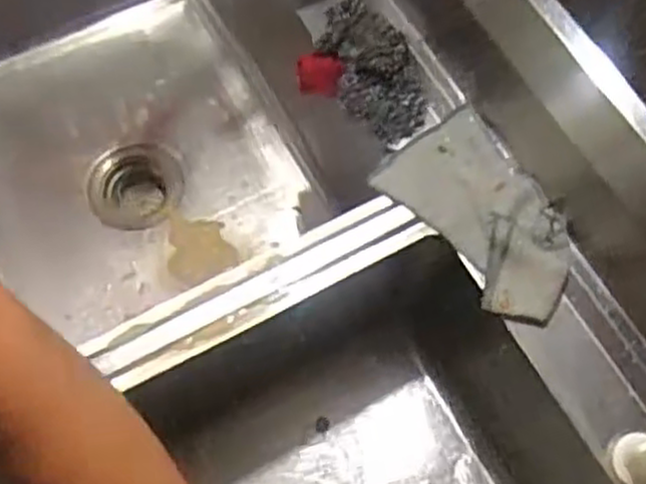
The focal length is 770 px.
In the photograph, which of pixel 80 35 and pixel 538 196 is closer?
pixel 538 196

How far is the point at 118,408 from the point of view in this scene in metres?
0.373

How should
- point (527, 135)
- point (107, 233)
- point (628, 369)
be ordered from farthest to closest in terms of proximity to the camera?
point (107, 233) → point (527, 135) → point (628, 369)

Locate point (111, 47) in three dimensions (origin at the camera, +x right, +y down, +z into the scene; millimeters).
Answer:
(-268, -247, 975)

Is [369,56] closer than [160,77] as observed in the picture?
Yes

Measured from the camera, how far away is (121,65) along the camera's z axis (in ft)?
3.122

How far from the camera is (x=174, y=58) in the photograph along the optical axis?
936 millimetres

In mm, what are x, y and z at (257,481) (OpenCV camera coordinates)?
(-68, 248, 793)

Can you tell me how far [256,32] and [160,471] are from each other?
0.784 m

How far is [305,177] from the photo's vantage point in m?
0.928

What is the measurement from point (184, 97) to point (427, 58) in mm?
361

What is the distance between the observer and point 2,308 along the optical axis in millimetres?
341

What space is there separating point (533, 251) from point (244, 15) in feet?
1.941

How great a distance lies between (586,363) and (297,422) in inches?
12.85

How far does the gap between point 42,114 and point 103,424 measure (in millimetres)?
669

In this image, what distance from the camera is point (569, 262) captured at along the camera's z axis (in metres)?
0.613

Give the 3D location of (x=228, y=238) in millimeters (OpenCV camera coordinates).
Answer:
(-111, -4, 897)

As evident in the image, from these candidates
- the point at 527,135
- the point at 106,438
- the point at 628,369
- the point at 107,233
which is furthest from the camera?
the point at 107,233

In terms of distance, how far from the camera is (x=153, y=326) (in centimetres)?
60.7

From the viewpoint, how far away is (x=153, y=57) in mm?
943

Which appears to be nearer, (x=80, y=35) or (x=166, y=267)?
(x=166, y=267)

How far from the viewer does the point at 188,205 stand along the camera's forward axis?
90.2 cm

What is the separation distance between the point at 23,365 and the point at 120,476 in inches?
2.96
